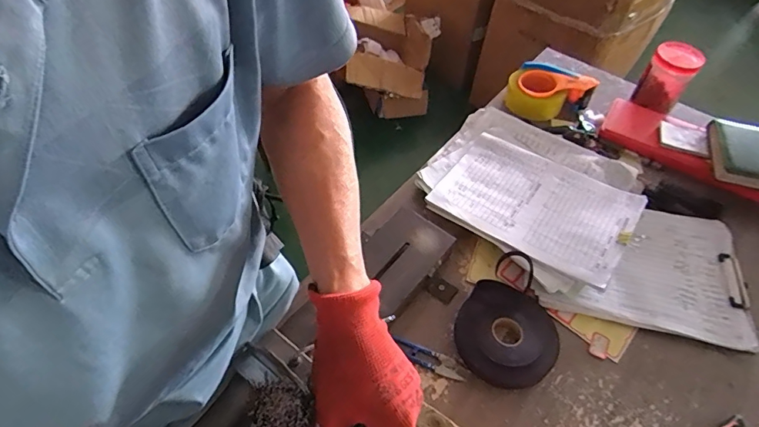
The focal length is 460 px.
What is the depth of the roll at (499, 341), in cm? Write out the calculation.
Edge pixels: (504, 284), (504, 388)
Actual span: about 14.5 cm
Span in the image = 388 - 284 = 104 px
Distance from the camera = focal length * actual span / span in the image = 460 * 14.5 / 104 = 64.1 cm
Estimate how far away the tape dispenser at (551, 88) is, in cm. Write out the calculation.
Edge pixels: (506, 86), (597, 86)
Actual span: about 19.1 cm
Span in the image = 597 - 506 = 91 px
Distance from the camera = focal length * actual span / span in the image = 460 * 19.1 / 91 = 96.5 cm
